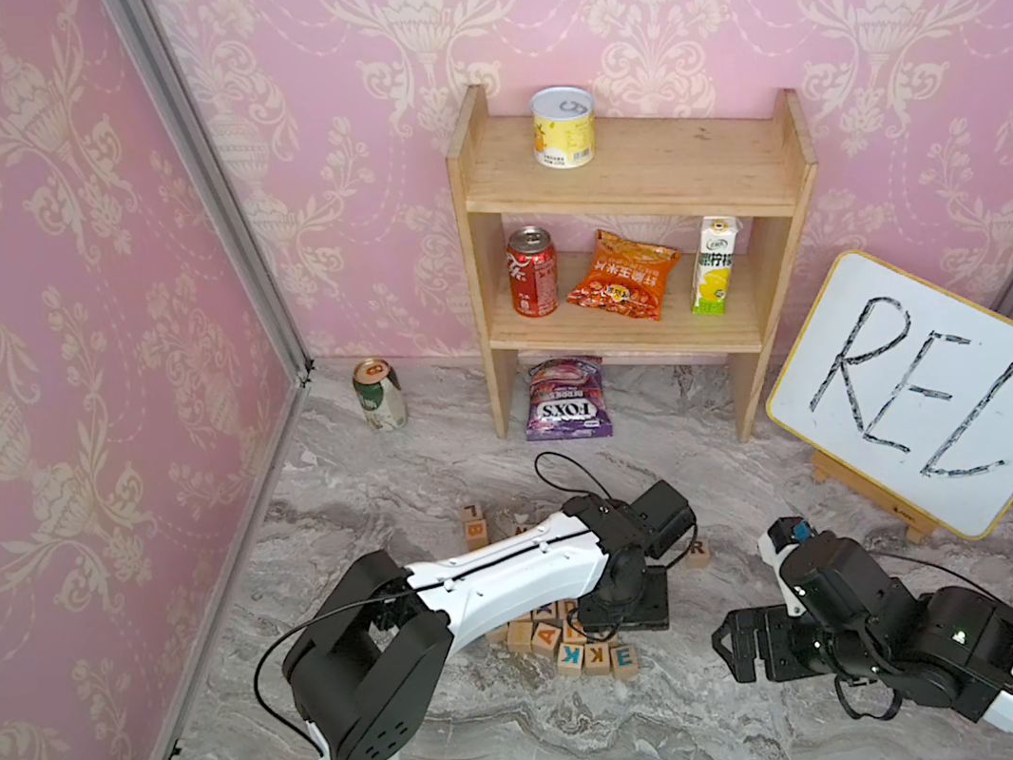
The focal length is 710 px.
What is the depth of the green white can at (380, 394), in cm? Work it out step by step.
Edge pixels: (370, 357), (391, 432)
True span: about 12.1 cm
Span in pixels = sqrt((391 - 370)^2 + (432 - 357)^2) = 78 px
Depth = focal length * true span / span in pixels = 710 * 12.1 / 78 = 110.1 cm
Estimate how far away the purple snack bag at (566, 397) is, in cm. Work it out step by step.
Edge pixels: (529, 400), (604, 394)
True span: about 12.3 cm
Span in pixels = sqrt((604 - 529)^2 + (400 - 394)^2) = 75 px
Depth = focal length * true span / span in pixels = 710 * 12.3 / 75 = 116.4 cm
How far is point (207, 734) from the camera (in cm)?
84.9
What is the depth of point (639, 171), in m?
0.831
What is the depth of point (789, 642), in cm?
65.3
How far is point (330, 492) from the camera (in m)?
1.066
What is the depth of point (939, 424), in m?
0.926
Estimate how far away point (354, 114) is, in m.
0.928
